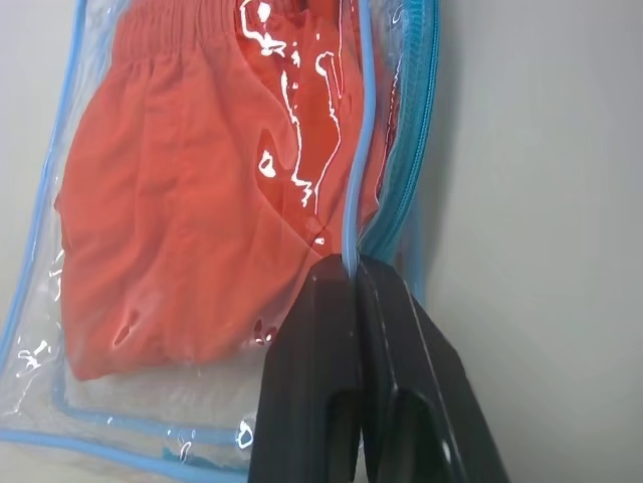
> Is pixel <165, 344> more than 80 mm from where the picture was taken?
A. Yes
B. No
A. Yes
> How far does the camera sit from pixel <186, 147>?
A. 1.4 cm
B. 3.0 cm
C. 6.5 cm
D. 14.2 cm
D. 14.2 cm
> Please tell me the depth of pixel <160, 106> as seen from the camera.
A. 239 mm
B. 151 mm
B. 151 mm
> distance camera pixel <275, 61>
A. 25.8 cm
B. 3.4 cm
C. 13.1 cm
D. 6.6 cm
C. 13.1 cm
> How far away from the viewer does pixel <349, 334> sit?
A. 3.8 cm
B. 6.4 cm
B. 6.4 cm
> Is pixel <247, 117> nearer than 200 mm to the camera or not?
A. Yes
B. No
A. Yes
